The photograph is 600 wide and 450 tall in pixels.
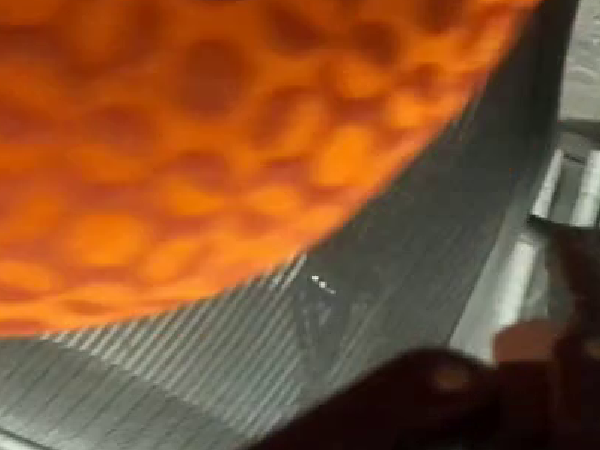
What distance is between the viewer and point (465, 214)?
2.675ft

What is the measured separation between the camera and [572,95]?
6.508 ft

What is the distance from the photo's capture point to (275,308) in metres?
0.78

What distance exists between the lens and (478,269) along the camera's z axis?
0.85 m

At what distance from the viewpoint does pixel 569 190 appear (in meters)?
2.06

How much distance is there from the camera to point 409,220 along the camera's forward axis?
2.617 ft

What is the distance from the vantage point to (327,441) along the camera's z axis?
110 mm
